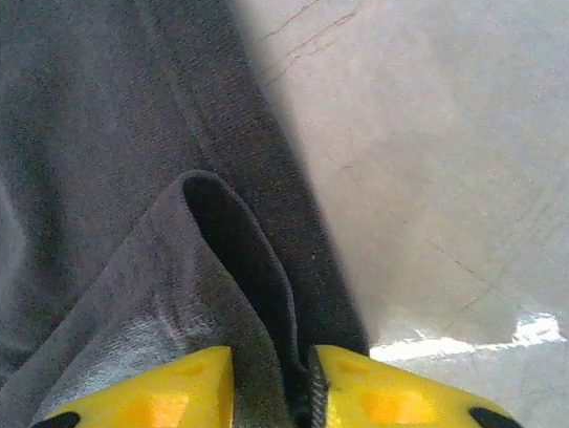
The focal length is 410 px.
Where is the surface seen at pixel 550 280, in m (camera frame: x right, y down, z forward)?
(0.053, 0.013, 0.084)

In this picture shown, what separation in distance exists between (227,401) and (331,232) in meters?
0.044

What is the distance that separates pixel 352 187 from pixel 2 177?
120mm

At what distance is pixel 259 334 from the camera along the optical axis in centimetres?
9.7

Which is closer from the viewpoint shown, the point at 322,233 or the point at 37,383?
the point at 322,233

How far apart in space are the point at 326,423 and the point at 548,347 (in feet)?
0.170

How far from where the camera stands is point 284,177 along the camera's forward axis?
0.100 metres

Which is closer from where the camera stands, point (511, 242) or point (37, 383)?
point (511, 242)

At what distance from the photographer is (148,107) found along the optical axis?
0.109 meters

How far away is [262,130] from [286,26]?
0.024m

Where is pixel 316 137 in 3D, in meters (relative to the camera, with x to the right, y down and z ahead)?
(0.007, -0.017, 0.093)

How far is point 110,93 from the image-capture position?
0.372 feet

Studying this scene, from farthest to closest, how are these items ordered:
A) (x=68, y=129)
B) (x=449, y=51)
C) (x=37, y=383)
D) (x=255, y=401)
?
(x=37, y=383)
(x=68, y=129)
(x=255, y=401)
(x=449, y=51)

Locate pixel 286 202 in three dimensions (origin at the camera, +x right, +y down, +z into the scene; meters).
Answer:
(0.000, -0.003, 0.102)

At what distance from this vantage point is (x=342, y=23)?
3.26 inches

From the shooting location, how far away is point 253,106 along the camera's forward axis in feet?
0.322

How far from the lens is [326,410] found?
7.0 centimetres

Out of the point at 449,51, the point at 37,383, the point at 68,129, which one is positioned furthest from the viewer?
the point at 37,383

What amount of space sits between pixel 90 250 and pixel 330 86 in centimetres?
9.8

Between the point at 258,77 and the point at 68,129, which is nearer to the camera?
the point at 258,77

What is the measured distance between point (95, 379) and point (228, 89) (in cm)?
9.4

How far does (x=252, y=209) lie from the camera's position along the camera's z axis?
104 mm

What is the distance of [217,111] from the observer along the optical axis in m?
0.102
